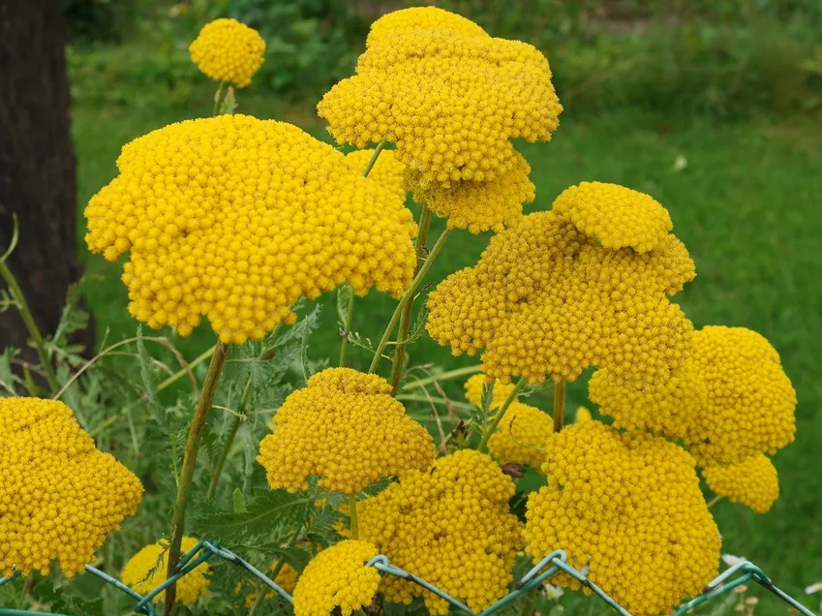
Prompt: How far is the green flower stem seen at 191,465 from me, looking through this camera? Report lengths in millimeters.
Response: 546mm

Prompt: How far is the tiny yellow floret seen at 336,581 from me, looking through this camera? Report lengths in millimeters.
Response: 521mm

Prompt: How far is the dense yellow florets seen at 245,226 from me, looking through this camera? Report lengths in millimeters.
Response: 493mm

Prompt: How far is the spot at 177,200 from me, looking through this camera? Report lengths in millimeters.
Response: 497mm

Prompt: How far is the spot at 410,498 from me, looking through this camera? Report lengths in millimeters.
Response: 582mm

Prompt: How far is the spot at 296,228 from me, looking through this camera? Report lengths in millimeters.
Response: 494mm

